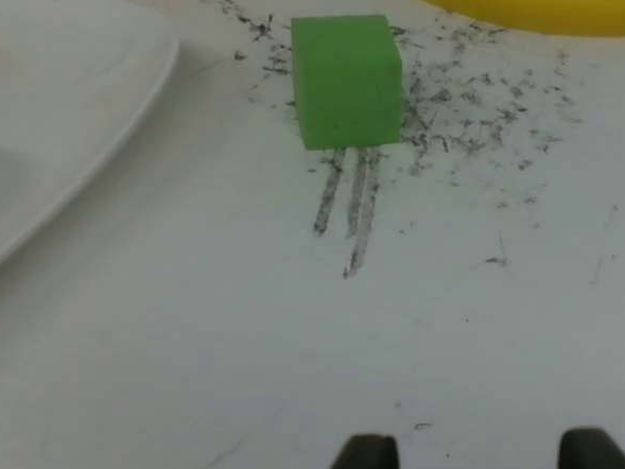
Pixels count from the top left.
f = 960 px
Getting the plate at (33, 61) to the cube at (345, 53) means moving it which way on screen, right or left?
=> right
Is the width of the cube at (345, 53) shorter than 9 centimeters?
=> yes
